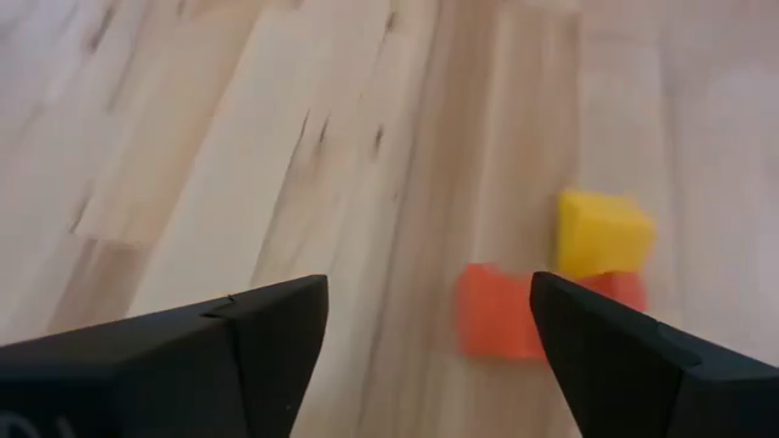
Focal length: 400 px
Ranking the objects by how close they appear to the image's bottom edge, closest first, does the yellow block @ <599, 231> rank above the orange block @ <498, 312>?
no
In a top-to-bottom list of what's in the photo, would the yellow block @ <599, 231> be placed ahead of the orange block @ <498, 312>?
yes
